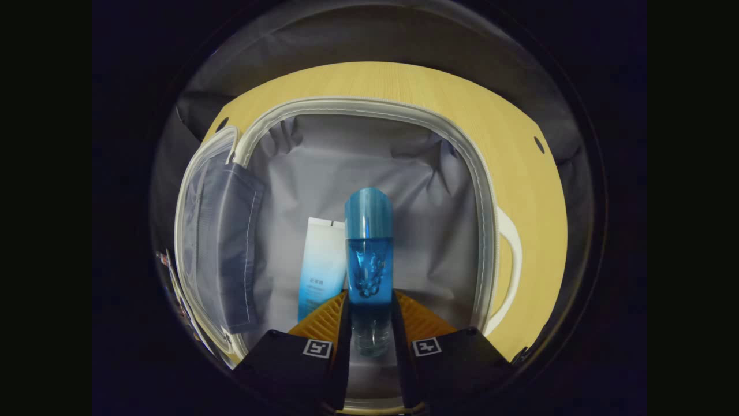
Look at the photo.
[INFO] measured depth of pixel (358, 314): 4.7 inches
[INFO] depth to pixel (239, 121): 8.9 inches
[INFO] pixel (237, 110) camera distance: 9.4 inches
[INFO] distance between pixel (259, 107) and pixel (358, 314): 14.2 inches
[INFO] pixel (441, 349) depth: 2.3 inches
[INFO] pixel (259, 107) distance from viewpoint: 8.7 inches
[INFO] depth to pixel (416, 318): 3.8 inches
